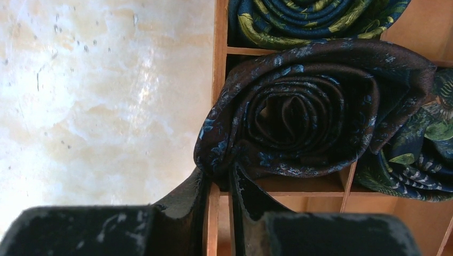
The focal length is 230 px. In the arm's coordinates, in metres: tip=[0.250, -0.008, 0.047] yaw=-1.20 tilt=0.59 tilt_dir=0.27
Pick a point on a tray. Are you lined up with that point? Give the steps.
Tray: at (220, 53)
Spot straight below the gripper: (217, 143)
Offset right in the picture ≈ 0.000 m
Offset up in the picture ≈ 0.066 m
Picture right, in the arm's axes = (cos(yaw), sin(yaw)) = (cos(-1.20), sin(-1.20)) = (0.362, -0.932)
Picture up, in the arm's axes = (-sin(yaw), cos(yaw)) = (0.932, 0.362)
Move = offset right × picture right + offset up × picture up = 0.000 × (0.362, -0.932) + 0.066 × (0.932, 0.362) = (0.062, 0.024) m
New position = tip + move = (0.250, -0.008) + (0.062, 0.024) = (0.312, 0.016) m
Length of the move = √(0.062² + 0.024²) = 0.066 m
Lined up (within 0.02 m)? 0.066 ≥ 0.02, so no
